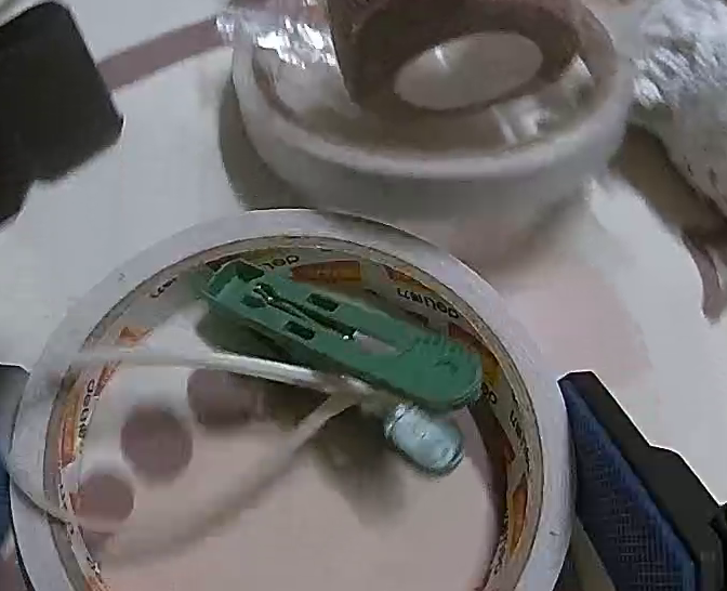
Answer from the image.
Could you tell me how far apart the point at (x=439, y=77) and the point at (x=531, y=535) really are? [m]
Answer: Close to 0.076 metres.
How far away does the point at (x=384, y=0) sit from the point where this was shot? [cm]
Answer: Looks like 9.9 centimetres.
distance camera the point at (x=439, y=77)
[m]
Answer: Approximately 0.108 metres.
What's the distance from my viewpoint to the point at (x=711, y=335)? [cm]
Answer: 13.1 centimetres.
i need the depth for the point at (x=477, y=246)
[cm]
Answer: That's 13.1 centimetres.
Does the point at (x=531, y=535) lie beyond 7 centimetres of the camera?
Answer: yes
